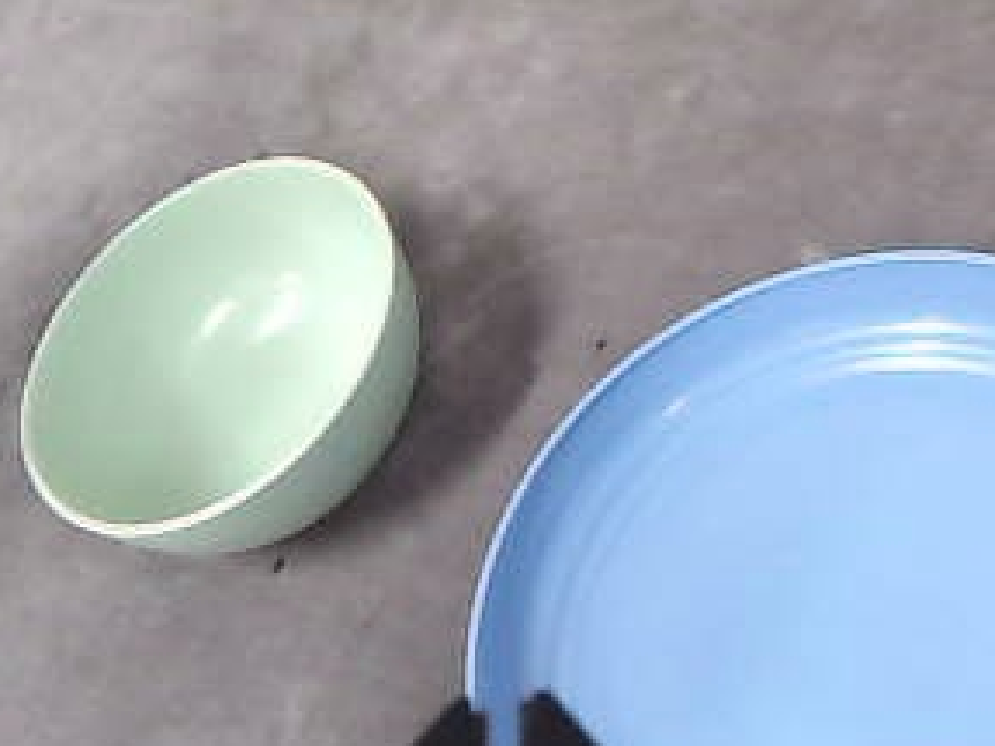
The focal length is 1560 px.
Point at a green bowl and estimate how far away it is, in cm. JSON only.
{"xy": [216, 386], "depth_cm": 54.1}
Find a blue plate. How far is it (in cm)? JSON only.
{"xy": [920, 570], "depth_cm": 38.3}
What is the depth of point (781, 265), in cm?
45.8
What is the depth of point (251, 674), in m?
0.466
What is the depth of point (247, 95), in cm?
62.3
